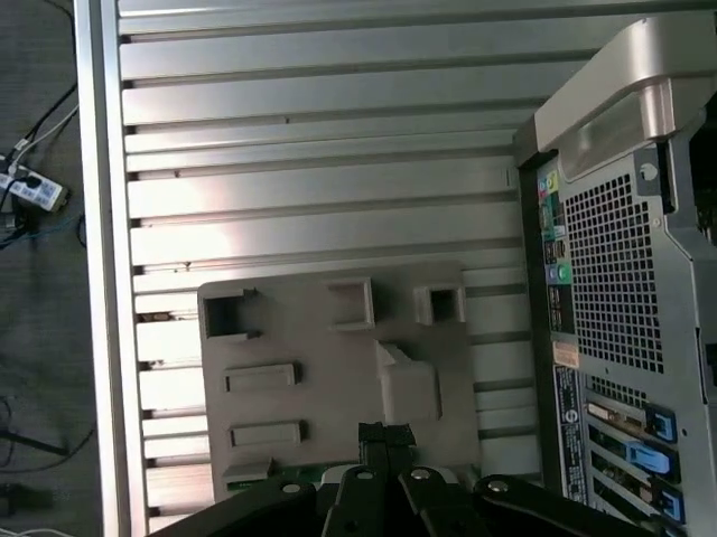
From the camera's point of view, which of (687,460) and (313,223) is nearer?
(687,460)

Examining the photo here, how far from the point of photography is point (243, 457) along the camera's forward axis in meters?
0.35

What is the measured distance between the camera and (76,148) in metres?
1.22

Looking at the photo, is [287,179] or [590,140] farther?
[287,179]

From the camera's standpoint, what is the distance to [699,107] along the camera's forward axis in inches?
8.36

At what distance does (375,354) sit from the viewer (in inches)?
14.25

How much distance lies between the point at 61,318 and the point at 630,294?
133.8 cm

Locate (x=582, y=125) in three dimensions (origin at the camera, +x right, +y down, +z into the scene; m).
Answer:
(0.139, -0.092, 0.272)

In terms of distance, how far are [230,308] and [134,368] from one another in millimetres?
96

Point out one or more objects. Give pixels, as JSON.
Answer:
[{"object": "green strip", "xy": [315, 473]}]

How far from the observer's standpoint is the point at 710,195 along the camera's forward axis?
1.178 feet

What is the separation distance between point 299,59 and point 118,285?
9.62 inches

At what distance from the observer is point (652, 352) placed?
240 mm

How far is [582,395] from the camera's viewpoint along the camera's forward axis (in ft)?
1.15

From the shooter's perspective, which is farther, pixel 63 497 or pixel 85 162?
pixel 63 497

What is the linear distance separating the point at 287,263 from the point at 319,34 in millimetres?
199

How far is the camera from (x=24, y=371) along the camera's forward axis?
3.864 feet

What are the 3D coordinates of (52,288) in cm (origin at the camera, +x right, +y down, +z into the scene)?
(-82.3, 3.5, 118.8)
